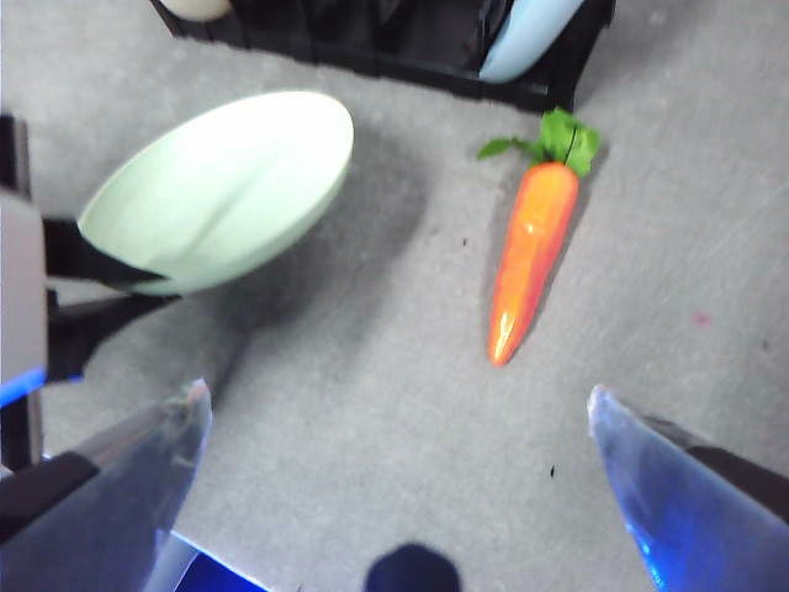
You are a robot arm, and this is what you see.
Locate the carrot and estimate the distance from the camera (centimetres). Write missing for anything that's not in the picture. (530, 253), 36 centimeters
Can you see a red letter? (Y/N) N.
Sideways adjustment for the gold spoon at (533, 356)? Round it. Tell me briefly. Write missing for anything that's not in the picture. missing
